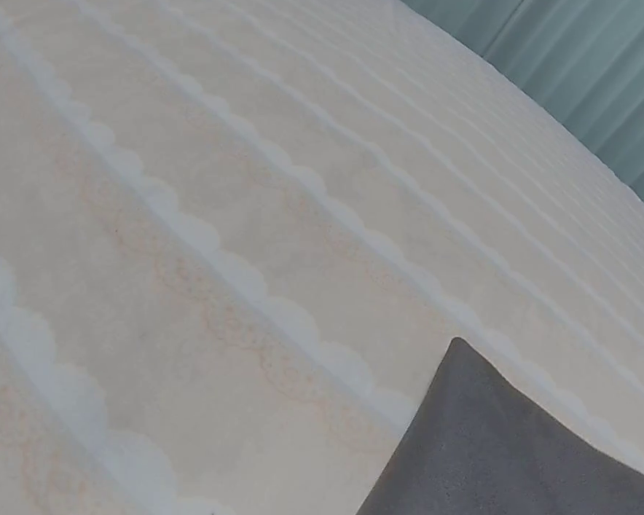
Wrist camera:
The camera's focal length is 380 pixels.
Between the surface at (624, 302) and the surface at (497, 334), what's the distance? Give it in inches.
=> 8.9 inches
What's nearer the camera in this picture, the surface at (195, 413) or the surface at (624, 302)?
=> the surface at (195, 413)
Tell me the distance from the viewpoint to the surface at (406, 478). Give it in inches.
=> 4.2 inches
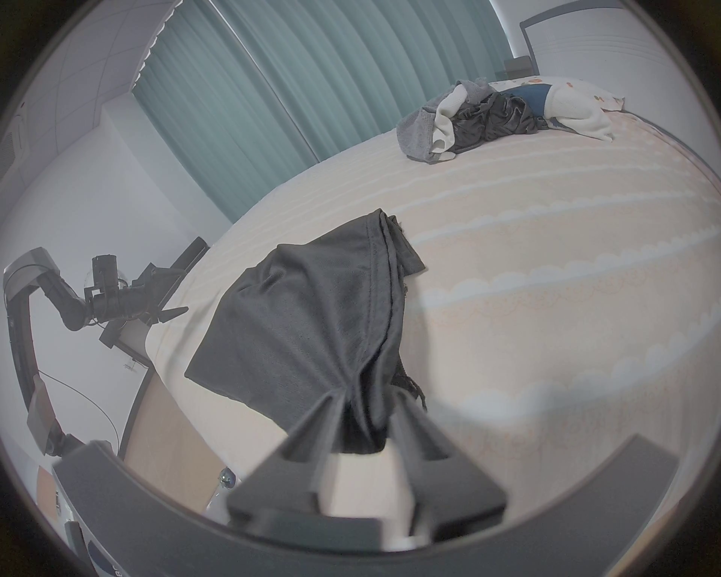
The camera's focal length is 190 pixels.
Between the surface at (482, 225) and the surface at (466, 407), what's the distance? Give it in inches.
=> 5.9 inches
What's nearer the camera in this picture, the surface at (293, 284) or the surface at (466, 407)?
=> the surface at (466, 407)
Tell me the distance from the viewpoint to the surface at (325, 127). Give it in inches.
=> 49.8 inches
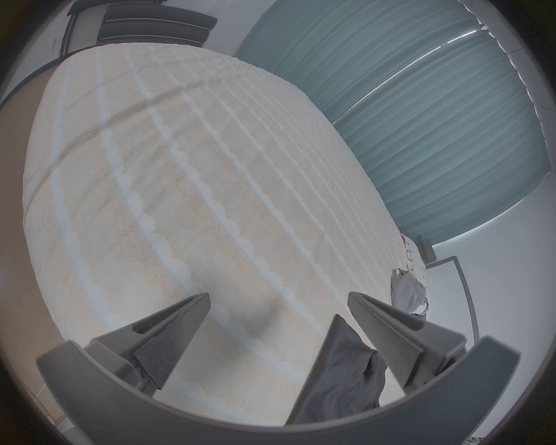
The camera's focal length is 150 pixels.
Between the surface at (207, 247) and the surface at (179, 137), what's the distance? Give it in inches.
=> 6.4 inches
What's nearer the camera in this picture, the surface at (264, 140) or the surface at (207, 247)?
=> the surface at (207, 247)
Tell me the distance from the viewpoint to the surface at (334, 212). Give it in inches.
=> 14.2 inches
